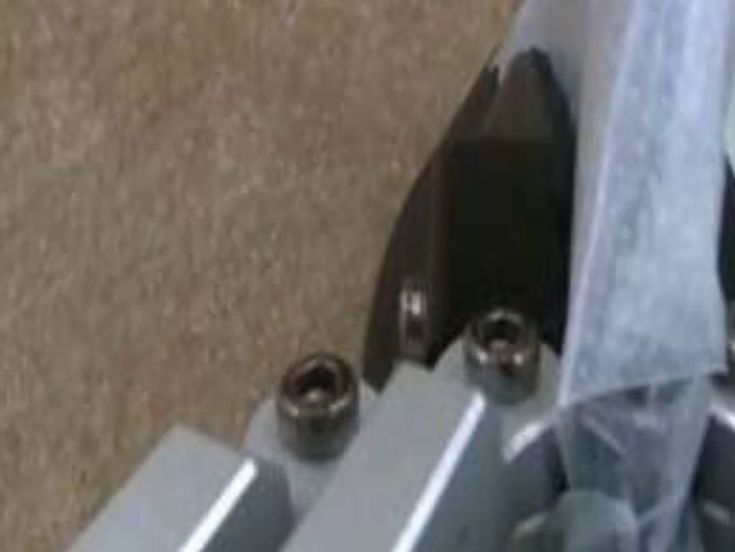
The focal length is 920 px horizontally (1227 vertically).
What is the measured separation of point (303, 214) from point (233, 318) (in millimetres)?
40

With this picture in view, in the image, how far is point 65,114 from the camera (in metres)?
0.368

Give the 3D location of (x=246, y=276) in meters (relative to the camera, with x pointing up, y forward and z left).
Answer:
(0.001, 0.362, 0.045)

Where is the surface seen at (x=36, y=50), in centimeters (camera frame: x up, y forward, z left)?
(6.7, 37.2, 12.8)

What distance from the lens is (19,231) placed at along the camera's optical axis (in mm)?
357

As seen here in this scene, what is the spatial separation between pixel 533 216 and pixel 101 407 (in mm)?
262

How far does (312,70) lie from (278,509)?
0.303m

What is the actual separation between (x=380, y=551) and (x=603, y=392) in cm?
3.1

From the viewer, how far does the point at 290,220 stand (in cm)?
36.8

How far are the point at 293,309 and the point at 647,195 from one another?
0.886 feet

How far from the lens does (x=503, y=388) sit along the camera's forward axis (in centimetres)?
9.9

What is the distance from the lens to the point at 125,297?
0.356 meters

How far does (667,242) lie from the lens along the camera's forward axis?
9.7cm

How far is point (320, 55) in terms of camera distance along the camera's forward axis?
0.383m

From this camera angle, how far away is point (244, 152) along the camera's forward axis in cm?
37.1

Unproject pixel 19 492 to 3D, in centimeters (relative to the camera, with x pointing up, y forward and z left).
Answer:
(-5.4, 33.9, 11.7)

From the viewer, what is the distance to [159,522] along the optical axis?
82 mm
